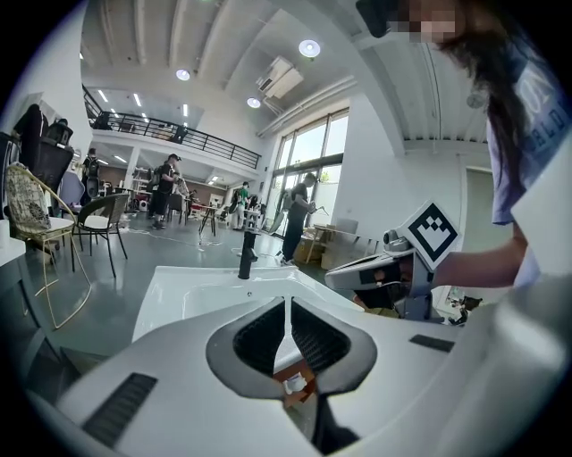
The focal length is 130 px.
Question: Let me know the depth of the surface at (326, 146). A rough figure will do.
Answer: 3.5 m

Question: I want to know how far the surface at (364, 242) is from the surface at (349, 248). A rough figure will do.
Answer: 0.3 m

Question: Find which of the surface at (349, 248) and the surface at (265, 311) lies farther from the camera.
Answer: the surface at (349, 248)

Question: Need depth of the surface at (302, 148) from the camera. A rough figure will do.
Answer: 4.3 m

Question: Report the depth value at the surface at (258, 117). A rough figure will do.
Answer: 4.8 m

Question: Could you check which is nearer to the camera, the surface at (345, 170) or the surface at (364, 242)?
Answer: the surface at (364, 242)

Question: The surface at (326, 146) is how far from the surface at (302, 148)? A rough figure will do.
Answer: 1.1 m

